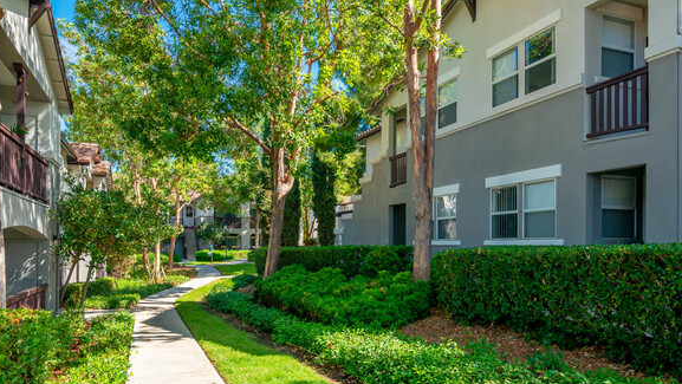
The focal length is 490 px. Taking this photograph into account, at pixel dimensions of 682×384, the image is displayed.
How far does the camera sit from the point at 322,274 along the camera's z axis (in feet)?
46.1

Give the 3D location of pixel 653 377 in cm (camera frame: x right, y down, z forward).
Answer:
(363, 216, 581)

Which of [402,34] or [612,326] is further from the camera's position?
[402,34]

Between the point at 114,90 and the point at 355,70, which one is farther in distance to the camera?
the point at 114,90

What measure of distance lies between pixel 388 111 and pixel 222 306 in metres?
7.84

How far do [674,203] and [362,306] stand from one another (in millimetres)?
5737

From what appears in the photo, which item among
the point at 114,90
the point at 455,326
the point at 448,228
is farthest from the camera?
the point at 114,90

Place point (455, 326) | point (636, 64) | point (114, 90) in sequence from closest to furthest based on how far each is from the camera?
point (455, 326) → point (636, 64) → point (114, 90)

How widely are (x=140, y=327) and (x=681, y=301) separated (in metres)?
11.5

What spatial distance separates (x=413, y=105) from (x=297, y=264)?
9277 millimetres

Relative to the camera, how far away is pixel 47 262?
12129 mm

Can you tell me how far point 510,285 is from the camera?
26.9 feet

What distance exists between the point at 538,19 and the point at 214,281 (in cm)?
1991

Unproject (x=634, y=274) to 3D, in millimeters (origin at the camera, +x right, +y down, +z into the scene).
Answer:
(3671, 1038, 6252)

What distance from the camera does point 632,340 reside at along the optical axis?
641 cm

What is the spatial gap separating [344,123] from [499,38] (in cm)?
693

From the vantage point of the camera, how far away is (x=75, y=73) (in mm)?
21300

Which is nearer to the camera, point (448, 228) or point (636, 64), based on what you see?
point (636, 64)

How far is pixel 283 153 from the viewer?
16.8m

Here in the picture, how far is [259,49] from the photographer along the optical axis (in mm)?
14159

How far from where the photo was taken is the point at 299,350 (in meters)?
9.24

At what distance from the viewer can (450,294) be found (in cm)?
974

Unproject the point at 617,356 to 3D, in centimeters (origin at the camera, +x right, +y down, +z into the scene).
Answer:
(370, 220, 666)
